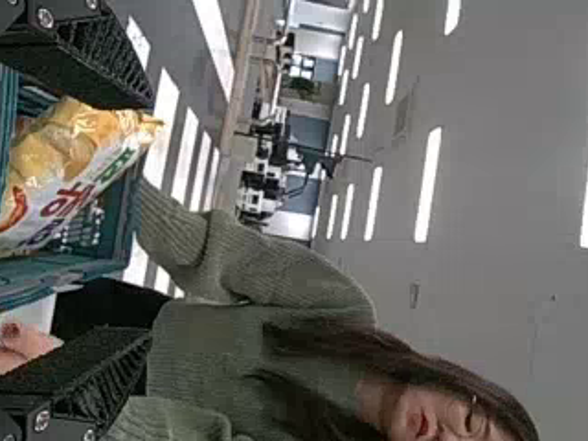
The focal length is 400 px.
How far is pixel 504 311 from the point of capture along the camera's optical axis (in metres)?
2.635

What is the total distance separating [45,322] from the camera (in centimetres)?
67.8

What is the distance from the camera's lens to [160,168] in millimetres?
3577

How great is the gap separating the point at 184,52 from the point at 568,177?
127.58 inches

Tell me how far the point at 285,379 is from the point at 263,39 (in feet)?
23.365

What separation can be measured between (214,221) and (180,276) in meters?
0.121

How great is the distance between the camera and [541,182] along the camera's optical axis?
8.162ft

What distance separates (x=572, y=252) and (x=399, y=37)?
19.630 ft

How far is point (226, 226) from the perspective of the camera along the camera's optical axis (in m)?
0.729

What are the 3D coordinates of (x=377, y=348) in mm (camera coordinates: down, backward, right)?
(215, -669, 141)

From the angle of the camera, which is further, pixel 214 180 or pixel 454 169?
pixel 214 180

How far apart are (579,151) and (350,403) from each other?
7.403ft

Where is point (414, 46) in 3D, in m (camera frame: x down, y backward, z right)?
(-2.648, -6.001, 1.833)

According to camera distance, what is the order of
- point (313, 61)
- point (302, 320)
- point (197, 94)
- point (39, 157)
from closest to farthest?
point (39, 157) → point (302, 320) → point (197, 94) → point (313, 61)

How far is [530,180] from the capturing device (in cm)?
260.7

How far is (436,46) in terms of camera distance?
195.98 inches

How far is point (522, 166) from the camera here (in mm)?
2712

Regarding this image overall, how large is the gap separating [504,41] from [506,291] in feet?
6.901

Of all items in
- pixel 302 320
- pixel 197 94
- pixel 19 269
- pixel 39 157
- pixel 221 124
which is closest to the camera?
pixel 39 157

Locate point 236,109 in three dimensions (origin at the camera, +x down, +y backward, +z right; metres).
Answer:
(-1.860, -6.661, -0.964)

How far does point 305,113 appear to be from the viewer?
10.441 metres

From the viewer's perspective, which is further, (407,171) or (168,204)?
(407,171)

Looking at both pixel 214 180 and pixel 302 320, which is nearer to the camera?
pixel 302 320
